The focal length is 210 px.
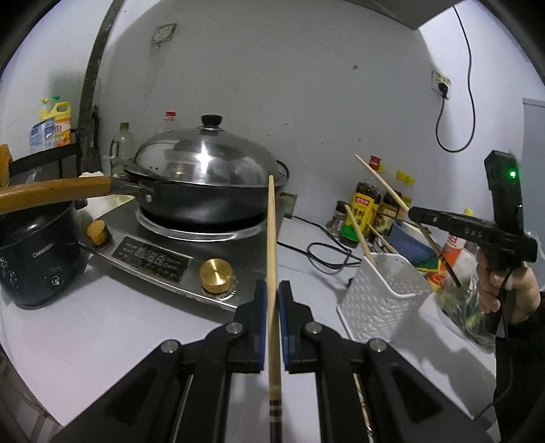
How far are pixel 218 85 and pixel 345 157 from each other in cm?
46.4

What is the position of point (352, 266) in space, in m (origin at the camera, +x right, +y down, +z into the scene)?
(0.202, 0.084, 0.479)

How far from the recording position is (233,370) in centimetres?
6.7

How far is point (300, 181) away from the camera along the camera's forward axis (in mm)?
640

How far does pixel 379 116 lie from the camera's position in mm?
513

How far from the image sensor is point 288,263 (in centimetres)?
44.6

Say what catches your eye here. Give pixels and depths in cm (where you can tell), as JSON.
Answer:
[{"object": "lidded wok", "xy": [204, 181], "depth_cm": 27.2}, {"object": "white perforated basket", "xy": [382, 300], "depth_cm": 23.3}, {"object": "induction cooker", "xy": [164, 259], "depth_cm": 26.3}, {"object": "wooden chopstick", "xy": [271, 239], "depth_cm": 16.5}, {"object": "dark pot", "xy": [34, 259]}]

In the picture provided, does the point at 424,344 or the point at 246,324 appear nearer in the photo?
the point at 246,324

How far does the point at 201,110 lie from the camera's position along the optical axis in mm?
567

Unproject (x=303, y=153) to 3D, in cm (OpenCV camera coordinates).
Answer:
(10.2, -24.0, 60.2)

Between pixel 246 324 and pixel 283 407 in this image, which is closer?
pixel 246 324

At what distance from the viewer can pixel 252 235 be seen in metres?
0.354

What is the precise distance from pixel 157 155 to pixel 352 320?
1.269 ft

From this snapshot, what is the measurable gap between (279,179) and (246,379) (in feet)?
1.104

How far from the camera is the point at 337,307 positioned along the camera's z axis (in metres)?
0.338

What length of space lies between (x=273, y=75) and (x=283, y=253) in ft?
1.716

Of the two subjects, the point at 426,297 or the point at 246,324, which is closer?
the point at 246,324

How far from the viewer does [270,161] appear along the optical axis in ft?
1.234
